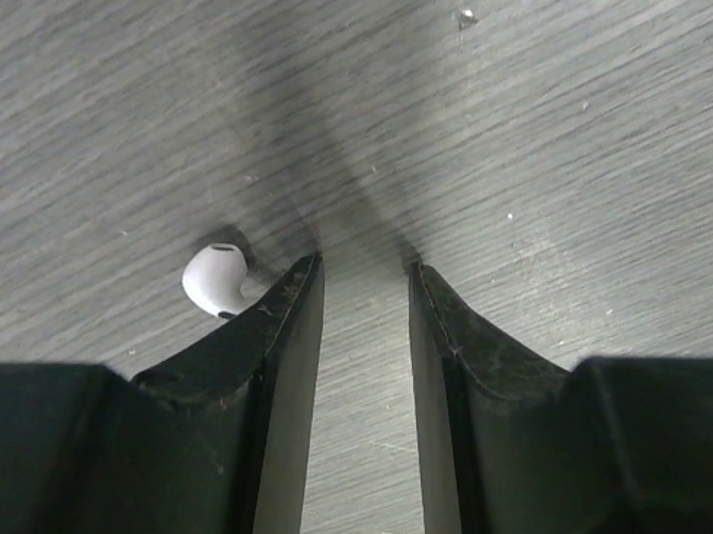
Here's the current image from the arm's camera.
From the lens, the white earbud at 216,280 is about 5.4 in away.
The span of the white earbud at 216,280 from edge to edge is 0.6 in.
